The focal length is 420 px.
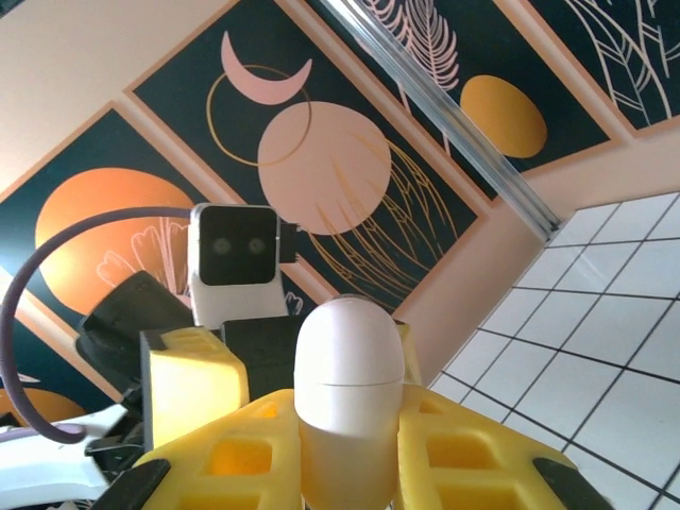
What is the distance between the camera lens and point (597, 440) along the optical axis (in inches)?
16.12

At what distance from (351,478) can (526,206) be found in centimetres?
87.8

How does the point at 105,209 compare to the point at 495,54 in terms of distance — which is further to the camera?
the point at 105,209

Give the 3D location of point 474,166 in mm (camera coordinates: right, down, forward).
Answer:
(273, -188, 847)

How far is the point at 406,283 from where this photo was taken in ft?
2.662

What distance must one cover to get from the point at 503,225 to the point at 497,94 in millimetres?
266

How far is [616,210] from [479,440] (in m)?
0.757

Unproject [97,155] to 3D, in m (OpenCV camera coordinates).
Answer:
(-0.408, -0.175, 0.700)

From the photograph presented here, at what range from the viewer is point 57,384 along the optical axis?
26.72 inches

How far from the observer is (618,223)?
0.654 metres

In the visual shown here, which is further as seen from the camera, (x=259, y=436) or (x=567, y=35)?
(x=567, y=35)

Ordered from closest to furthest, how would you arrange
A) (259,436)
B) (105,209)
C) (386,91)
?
(259,436) < (105,209) < (386,91)

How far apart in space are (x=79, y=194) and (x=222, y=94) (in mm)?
299

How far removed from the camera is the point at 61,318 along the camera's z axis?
26.86 inches

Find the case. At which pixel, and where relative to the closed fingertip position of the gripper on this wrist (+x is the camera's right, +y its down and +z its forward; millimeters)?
[350,367], offset (0, -15, -17)

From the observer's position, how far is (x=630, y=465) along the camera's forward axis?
1.210ft

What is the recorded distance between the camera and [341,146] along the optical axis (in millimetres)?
795

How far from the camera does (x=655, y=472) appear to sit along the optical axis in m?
0.350
